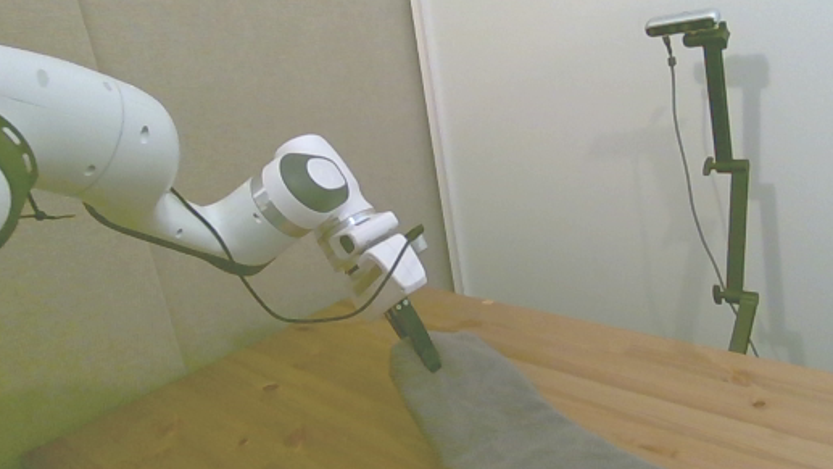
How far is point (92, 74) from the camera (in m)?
0.52
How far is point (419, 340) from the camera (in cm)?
82.2
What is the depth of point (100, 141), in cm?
51.1
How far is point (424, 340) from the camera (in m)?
0.82
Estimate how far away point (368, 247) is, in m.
0.76
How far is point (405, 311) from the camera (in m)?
0.82
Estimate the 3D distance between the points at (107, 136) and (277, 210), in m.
0.23
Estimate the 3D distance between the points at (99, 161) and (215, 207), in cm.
24.6
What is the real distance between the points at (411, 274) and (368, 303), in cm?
14.4
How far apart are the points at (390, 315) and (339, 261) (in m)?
0.10
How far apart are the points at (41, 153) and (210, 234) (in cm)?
26.2
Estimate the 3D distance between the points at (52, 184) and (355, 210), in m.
0.36
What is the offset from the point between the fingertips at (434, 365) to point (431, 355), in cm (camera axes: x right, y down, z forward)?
-0.4, -1.4, -0.7
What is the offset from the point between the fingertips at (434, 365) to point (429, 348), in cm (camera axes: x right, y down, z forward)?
-0.6, -2.2, -0.6
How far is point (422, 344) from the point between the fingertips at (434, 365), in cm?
3.4
